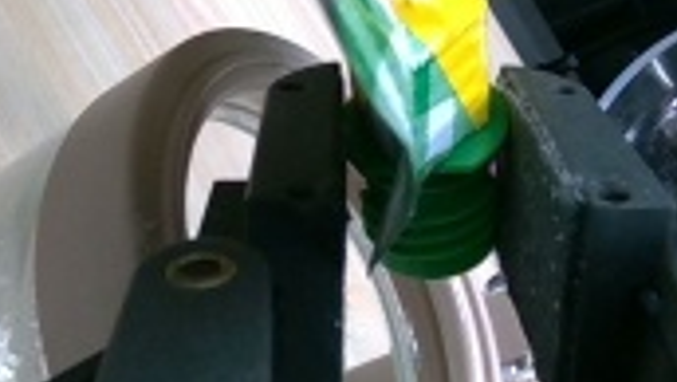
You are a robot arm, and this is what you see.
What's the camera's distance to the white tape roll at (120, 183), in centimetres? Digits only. 8.9
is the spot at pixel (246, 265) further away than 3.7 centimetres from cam Yes.
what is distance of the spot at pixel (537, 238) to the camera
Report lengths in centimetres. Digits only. 8.3
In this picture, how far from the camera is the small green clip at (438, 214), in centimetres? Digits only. 9.1
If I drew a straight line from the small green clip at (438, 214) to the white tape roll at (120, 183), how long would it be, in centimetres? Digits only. 3.3
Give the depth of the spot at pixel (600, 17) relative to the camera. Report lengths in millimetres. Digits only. 1904
